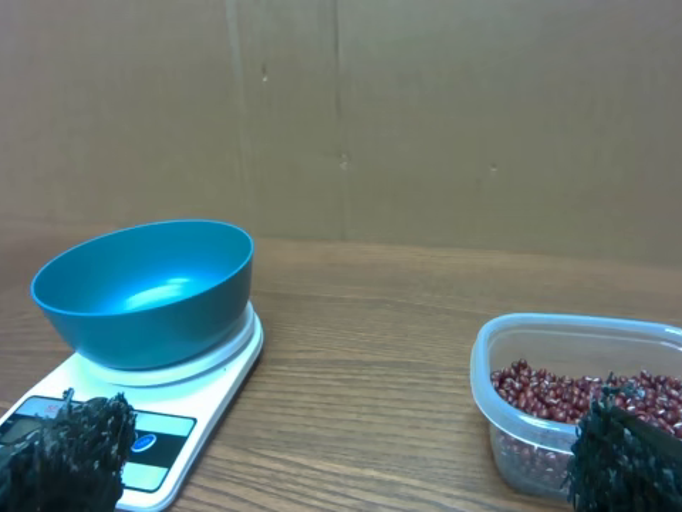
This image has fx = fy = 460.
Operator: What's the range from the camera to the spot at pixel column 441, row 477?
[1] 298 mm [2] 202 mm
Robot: 1
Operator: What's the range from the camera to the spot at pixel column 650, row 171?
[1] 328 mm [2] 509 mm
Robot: 2
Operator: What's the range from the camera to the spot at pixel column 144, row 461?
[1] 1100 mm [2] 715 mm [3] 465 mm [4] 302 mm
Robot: 4
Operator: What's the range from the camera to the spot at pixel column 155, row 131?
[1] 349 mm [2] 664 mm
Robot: 2
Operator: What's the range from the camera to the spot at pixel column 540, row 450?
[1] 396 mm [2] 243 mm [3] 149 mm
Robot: 2
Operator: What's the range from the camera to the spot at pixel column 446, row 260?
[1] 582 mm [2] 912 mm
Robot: 1
